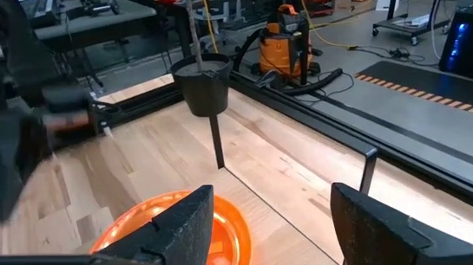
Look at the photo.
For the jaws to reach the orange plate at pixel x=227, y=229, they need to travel one inch left, five inches down and six inches forward.
